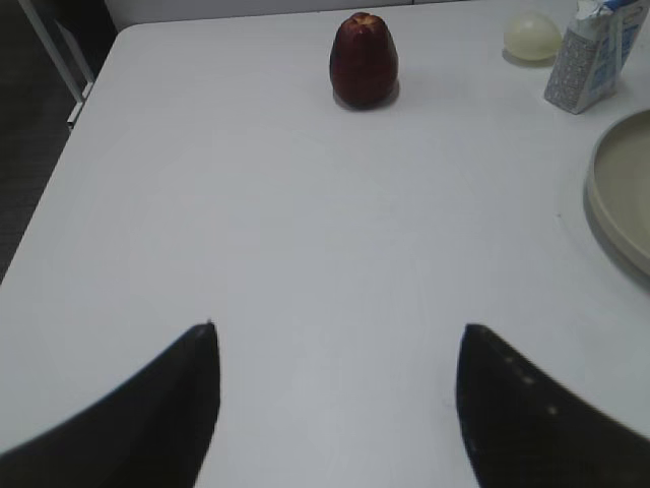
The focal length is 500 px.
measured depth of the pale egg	52.8 centimeters.
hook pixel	No hook in view.
